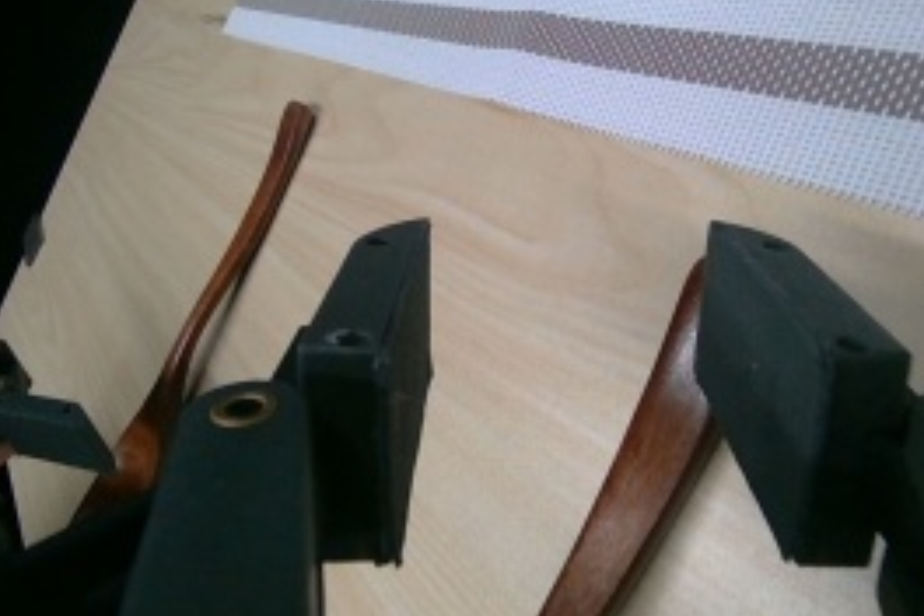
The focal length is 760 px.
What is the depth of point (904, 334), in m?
0.114
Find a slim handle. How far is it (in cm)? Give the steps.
Pixel: (652, 460)
Endpoints: (616, 452), (687, 483)
Size in pixels = √((687 - 616)² + (483 - 452)²) = 77 px
Physical size ≈ 1.3 cm
Depth = focal length × physical size / size in pixels = 760 × 1.3 / 77 = 12.8 cm
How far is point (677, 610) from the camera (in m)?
0.126
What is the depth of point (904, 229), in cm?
11.9
